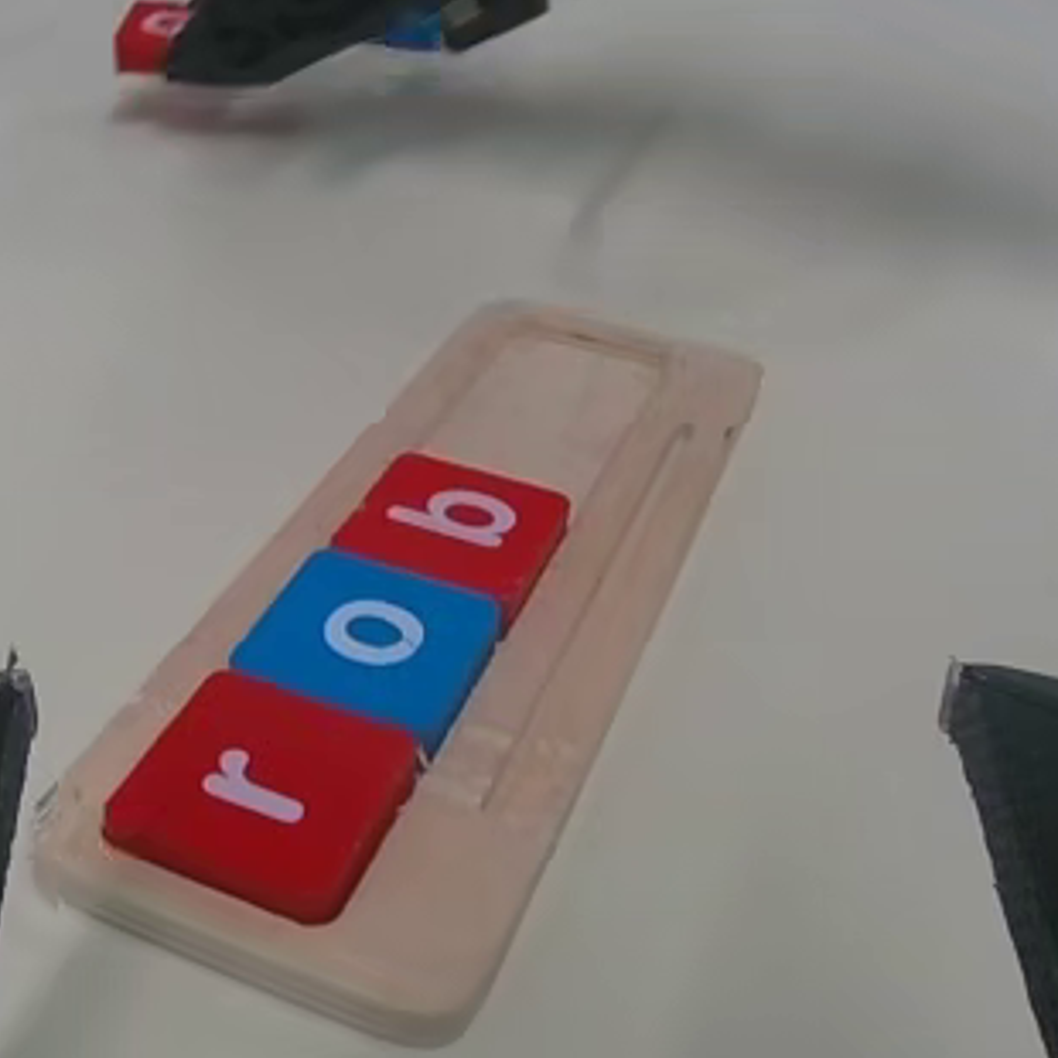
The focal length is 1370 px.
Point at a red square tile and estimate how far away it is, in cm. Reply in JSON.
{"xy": [267, 793], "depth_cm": 16.9}
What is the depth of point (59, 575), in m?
0.22
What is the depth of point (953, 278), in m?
0.32
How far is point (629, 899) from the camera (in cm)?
17.2
